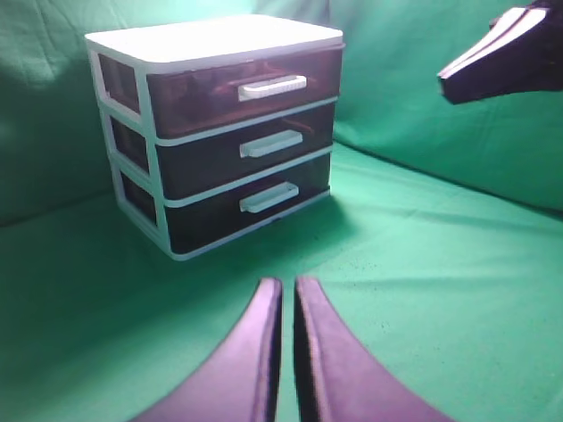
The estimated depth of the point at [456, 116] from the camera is 83.5 cm.
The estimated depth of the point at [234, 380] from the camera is 7.3 cm.
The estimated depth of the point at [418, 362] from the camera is 51.2 cm.
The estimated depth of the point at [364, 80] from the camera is 96.1 cm.
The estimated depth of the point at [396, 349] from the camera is 52.8 cm.
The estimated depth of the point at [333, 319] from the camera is 9.5 cm.
